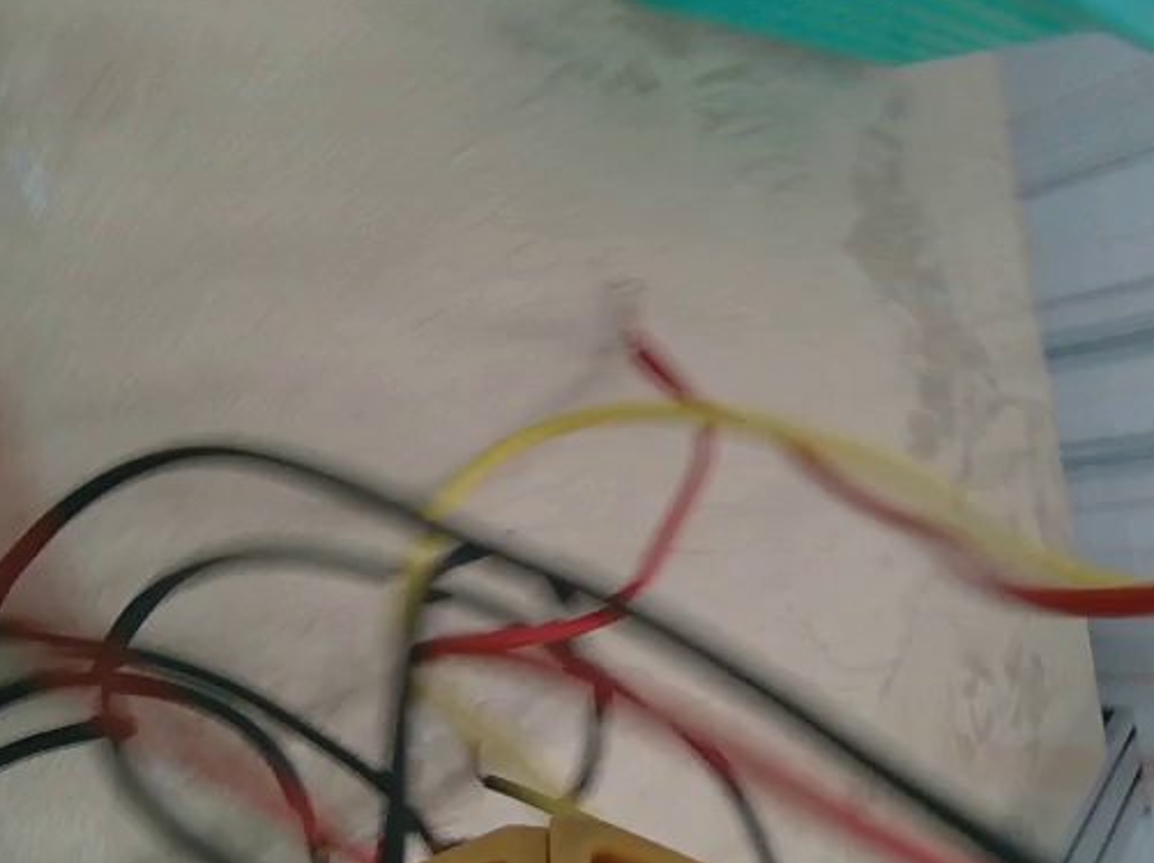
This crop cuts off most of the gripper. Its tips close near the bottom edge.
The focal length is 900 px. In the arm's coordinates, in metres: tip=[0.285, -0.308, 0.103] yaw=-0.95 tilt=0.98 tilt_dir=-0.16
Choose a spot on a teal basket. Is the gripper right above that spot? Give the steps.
Teal basket: at (874, 21)
Spot straight below the gripper: (179, 790)
Offset right in the image ≈ 0.189 m
Offset up in the image ≈ 0.233 m
Image right, in the arm's axes = (cos(yaw), sin(yaw)) = (cos(-0.95), sin(-0.95)) = (0.582, -0.813)
Image up, in the arm's axes = (-sin(yaw), cos(yaw)) = (0.813, 0.582)
Move = offset right × image right + offset up × image up = 0.189 × (0.582, -0.813) + 0.233 × (0.813, 0.582) = (0.299, -0.018) m
Goal = tip + move = (0.285, -0.308) + (0.299, -0.018) = (0.584, -0.326) m
Distance to move = √(0.299² + (-0.018)²) = 0.300 m
Lined up (within 0.02 m)? 0.300 ≥ 0.02, so no
